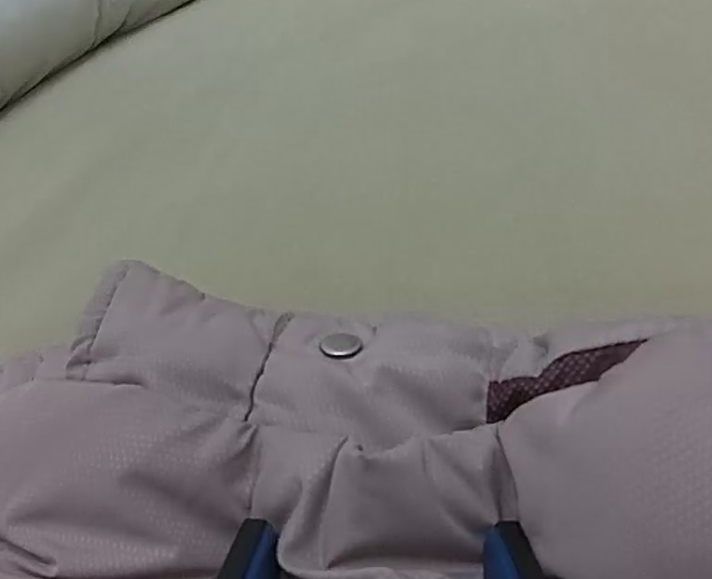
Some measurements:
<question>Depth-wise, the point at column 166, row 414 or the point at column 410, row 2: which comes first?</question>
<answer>The point at column 166, row 414</answer>
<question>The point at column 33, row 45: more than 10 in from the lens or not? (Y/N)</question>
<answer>Y</answer>
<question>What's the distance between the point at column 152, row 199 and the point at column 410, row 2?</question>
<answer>10.2 in</answer>
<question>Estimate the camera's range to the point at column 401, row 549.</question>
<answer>4.3 in</answer>
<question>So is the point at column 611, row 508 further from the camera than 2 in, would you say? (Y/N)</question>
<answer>Y</answer>
